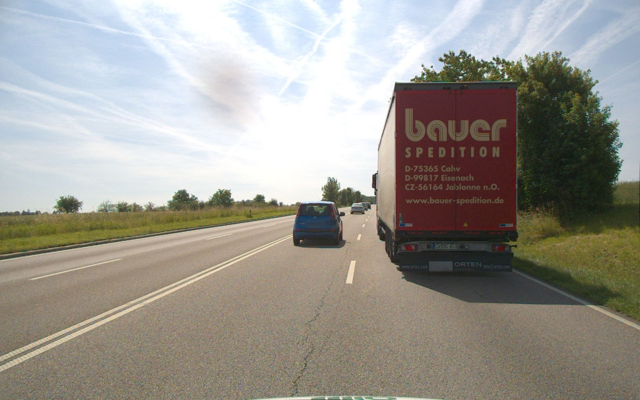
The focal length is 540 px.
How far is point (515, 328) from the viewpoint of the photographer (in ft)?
22.3

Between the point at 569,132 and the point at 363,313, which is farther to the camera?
the point at 569,132

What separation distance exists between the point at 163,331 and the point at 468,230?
6628mm

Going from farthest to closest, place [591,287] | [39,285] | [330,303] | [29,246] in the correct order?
[29,246], [39,285], [591,287], [330,303]

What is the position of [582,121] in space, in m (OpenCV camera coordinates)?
(9.65, -2.69, 20.20)

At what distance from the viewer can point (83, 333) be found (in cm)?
632

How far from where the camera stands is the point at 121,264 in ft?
45.2

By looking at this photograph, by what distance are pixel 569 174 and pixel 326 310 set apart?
16322 millimetres

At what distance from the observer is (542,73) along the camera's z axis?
22585mm

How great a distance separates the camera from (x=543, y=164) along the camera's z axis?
71.0ft

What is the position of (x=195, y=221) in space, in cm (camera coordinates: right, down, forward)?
(-896, 162, 3729)

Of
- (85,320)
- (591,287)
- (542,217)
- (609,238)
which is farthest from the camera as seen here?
(542,217)

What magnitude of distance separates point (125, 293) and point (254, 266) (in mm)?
4106

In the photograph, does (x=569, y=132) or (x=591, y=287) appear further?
(x=569, y=132)

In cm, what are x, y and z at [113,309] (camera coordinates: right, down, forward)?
(-309, 157, 787)

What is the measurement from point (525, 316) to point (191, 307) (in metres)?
4.75

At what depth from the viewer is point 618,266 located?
12160mm

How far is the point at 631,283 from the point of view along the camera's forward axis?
30.9 feet

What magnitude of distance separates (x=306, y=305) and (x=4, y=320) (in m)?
4.12

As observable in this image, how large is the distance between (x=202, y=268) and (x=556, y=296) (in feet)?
25.6

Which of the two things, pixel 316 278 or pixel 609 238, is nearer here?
pixel 316 278

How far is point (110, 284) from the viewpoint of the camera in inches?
405

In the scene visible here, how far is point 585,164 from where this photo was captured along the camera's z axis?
20.9 metres
